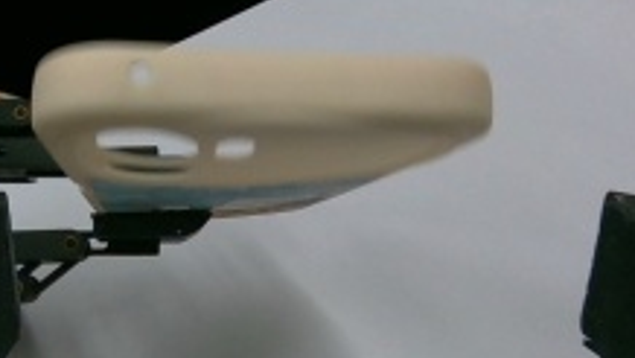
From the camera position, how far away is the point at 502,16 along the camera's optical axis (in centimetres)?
43.6

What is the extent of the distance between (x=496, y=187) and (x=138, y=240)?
185 millimetres

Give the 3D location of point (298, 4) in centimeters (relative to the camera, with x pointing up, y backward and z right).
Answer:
(13.6, -49.4, -1.6)

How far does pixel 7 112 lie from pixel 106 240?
5.5 cm

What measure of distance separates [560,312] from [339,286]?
0.296 ft

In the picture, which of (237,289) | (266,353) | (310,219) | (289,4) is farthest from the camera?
(289,4)

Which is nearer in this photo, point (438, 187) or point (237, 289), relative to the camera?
point (237, 289)

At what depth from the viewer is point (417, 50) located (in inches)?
16.55

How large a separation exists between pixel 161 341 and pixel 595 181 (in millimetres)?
216

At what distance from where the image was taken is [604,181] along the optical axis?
31.4 centimetres

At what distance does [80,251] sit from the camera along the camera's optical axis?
0.667ft

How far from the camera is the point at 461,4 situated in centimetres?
45.5

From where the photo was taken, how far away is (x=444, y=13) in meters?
0.450

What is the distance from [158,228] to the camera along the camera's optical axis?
0.678 feet

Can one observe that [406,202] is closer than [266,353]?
No

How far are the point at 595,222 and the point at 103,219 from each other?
0.215m

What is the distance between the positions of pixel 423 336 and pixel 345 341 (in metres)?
0.032

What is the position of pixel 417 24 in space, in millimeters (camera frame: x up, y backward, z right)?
(106, -445, 67)

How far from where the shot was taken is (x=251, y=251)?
1.020 ft

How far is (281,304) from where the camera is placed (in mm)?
286

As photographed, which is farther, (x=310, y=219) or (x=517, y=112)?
(x=517, y=112)

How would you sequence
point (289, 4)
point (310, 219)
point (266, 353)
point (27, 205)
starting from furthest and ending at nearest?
point (289, 4), point (27, 205), point (310, 219), point (266, 353)

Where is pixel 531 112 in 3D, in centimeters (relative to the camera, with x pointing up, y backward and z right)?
(3.7, -36.0, 11.5)
